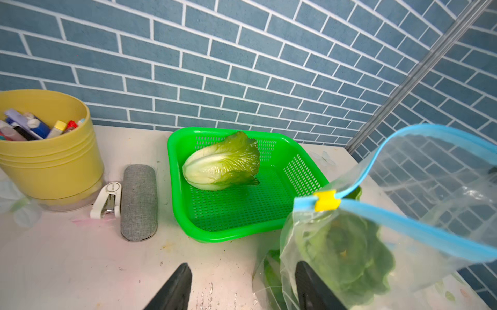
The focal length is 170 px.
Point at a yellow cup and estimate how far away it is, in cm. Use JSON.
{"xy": [51, 165], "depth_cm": 23.2}
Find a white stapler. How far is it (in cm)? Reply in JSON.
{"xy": [106, 200], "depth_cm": 31.9}
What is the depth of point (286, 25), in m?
0.427
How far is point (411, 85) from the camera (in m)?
0.659
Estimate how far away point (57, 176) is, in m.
0.247
